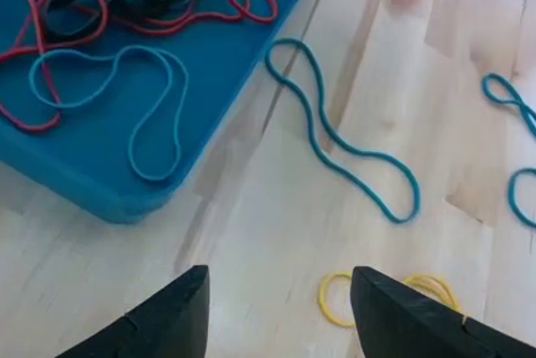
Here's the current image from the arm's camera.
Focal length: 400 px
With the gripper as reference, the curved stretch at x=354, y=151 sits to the right.
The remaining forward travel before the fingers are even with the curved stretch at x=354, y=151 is 159 millimeters.
